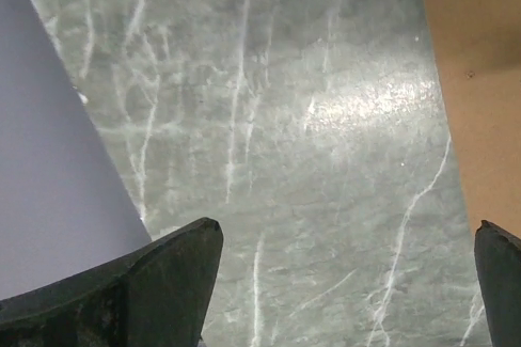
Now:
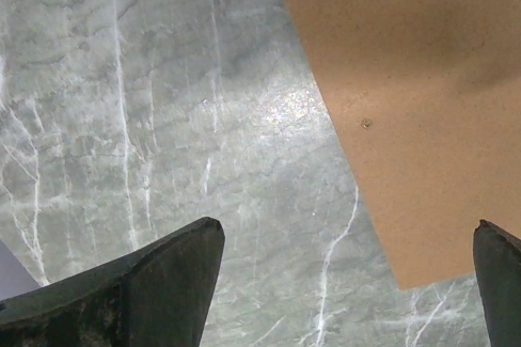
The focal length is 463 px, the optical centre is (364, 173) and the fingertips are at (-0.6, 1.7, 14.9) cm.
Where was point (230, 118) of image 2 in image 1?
[339, 59]
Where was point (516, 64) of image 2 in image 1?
out of view
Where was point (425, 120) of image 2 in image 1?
out of view
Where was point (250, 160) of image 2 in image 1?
[351, 103]
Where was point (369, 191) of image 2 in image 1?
[461, 145]
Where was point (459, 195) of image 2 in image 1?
out of view
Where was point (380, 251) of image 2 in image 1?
[461, 210]
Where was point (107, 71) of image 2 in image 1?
[235, 3]
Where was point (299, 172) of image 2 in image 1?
[396, 119]
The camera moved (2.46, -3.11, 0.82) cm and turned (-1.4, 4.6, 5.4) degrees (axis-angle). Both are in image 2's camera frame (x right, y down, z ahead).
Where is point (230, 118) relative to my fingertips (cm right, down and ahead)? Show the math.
In image 1: (339, 59)
Lens distortion: small
With the camera's turn undone = (339, 59) rotated by (1.4, -4.6, -5.4) degrees = (290, 51)
Disparity in y = 51 − 118 = -67 px
Pixels from centre = 51 − 173 = -122 px
Depth = (focal length × move down − pixels from centre × move ahead) ÷ disparity = (463 × (-3.11) − (-122) × 0.82) ÷ (-67) = (-1439.93 − (-100.04)) ÷ (-67) = -1339.89 ÷ (-67) = 20.0 cm
Right of the camera = (x − centre x) × depth ÷ focal length = (230 − 364) × 20.0 ÷ 463 = -5.8 cm
Down from the camera = (y − centre y) × depth ÷ focal length = (118 − 173) × 20.0 ÷ 463 = -2.4 cm
Offset = (right, down, depth) − fingertips = (-5.8, -2.4, 20.0) − (-0.6, 1.7, 14.9) = (-5.2, -4.1, 5.1) cm
Between the fingers? no
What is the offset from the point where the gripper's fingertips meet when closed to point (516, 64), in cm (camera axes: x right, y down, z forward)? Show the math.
In image 1: out of view, so can't triangulate
Depth ≈ 19.0 cm
Right of the camera = (x − centre x) × depth ÷ focal length = (516 − 364) × 19.0 ÷ 463 = 6.2 cm
Down from the camera = (y − centre y) × depth ÷ focal length = (64 − 173) × 19.0 ÷ 463 = -4.5 cm
Offset = (right, down, depth) − fingertips = (6.2, -4.5, 19.0) − (-0.6, 1.7, 14.9) = (6.8, -6.2, 4.1) cm
Between the fingers? no
